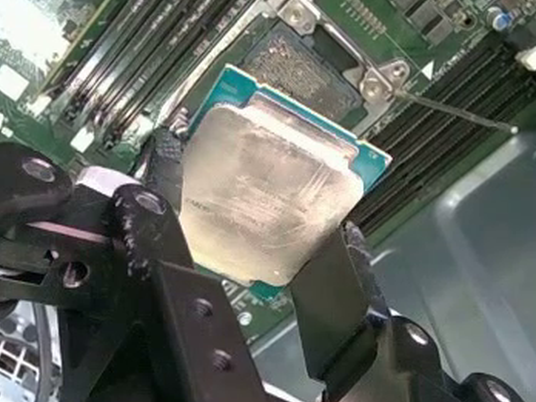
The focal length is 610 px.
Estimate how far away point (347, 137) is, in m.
0.143
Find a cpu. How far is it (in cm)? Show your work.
Pixel: (267, 196)
Edges: (183, 144), (332, 231)
Apparent size = √((332 − 183)² + (231 − 144)²) = 173 px
Physical size ≈ 4.2 cm
Depth = focal length × physical size / apparent size = 610 × 4.2 / 173 = 14.8 cm
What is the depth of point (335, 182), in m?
0.142
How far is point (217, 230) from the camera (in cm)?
15.1
